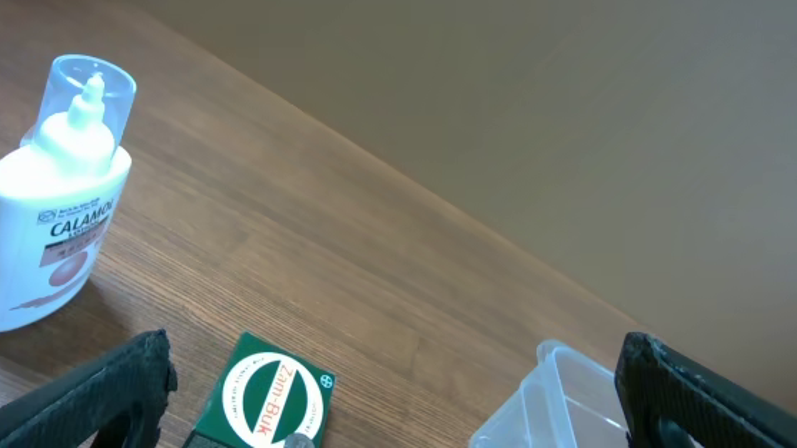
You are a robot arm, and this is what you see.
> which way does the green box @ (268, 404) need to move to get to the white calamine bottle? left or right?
Left.
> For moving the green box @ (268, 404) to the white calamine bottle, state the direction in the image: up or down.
Up.
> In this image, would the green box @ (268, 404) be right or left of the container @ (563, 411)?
Left.
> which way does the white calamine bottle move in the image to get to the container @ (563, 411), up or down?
Down.
